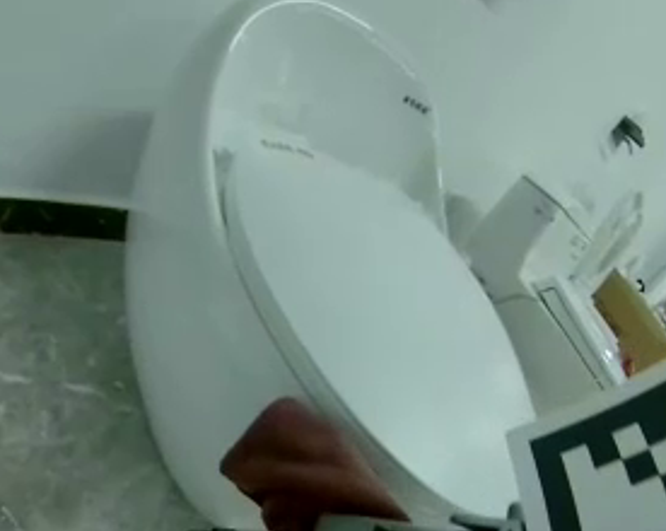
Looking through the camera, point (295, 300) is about 0.250 m away.
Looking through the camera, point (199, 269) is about 0.302 m away.
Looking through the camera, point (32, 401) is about 0.407 m away.
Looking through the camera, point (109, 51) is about 0.537 m away.
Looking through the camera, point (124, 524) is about 0.367 m away.
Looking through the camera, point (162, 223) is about 0.364 m away.
